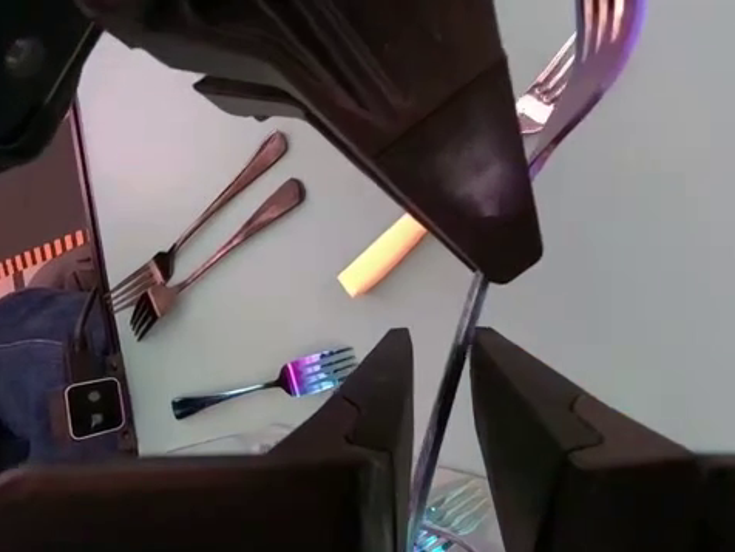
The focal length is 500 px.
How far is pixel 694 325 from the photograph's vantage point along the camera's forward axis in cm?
23.5

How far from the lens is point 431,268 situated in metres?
0.30

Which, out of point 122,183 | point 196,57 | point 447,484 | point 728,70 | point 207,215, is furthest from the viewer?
point 122,183

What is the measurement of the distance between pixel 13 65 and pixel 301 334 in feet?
0.85

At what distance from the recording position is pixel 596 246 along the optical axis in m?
0.26

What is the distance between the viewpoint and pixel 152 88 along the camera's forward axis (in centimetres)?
41.4

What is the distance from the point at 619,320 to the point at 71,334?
0.42 metres

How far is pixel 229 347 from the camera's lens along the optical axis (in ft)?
1.23

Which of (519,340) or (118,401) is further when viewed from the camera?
(118,401)

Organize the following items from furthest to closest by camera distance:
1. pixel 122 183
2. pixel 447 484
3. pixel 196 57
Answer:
pixel 122 183 → pixel 447 484 → pixel 196 57

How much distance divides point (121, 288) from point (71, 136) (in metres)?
0.15

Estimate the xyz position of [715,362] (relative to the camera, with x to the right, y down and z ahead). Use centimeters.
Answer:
(16.7, 4.1, 23.1)

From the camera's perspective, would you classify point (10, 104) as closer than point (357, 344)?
Yes

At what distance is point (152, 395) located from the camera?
416 mm

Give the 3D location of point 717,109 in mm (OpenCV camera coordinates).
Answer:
(167, -79, 230)

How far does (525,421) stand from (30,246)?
2.07m

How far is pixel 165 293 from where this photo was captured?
0.40m

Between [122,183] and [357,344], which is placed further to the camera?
[122,183]

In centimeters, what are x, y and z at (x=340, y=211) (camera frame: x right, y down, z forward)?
(-1.7, -4.3, 33.0)

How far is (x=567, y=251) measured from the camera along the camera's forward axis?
0.26 meters

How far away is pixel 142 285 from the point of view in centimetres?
41.2

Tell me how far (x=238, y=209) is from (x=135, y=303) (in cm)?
12.9

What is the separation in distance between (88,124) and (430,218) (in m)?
0.46
